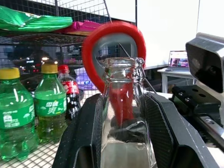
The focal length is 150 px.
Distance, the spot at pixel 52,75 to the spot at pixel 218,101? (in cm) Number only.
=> 27.3
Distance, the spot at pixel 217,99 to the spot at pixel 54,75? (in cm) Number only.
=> 27.3
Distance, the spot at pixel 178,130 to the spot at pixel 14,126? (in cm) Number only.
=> 26.8
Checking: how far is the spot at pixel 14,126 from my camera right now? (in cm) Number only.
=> 24.6
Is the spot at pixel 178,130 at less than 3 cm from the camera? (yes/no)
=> no
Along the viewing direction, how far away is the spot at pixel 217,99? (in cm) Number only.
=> 13.8
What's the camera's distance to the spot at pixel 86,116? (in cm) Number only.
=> 7.3
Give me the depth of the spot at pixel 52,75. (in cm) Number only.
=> 30.3
